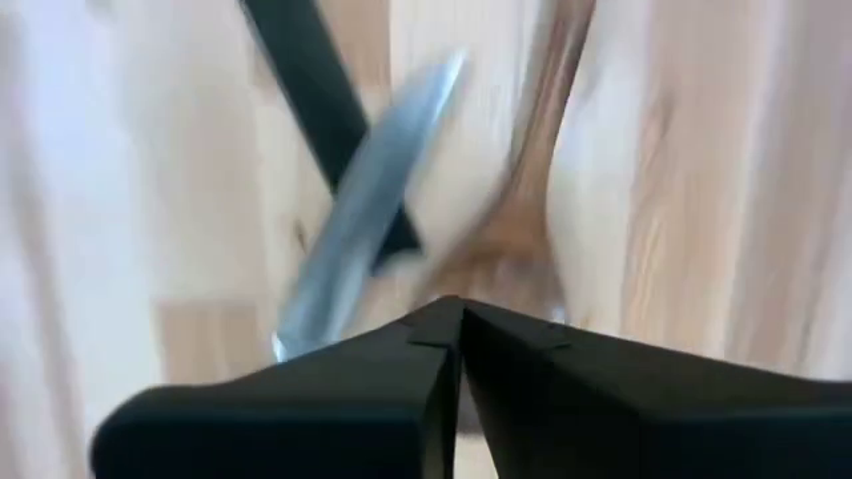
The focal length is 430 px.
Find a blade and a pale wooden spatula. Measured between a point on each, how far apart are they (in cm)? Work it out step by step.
Blade: pixel (317, 312), depth ≈ 16.1 cm
Pale wooden spatula: pixel (498, 272), depth ≈ 16.1 cm
Gap across the image ≈ 6.9 cm
Depth gap = 16.1 - 16.1 = 0.0 cm
Straight-line distance = √(gap across the image² + depth gap²) = √(6.9² + 0.0²) = 6.9 cm
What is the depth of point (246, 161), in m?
0.151
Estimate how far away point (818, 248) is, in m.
0.163
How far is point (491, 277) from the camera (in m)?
0.162
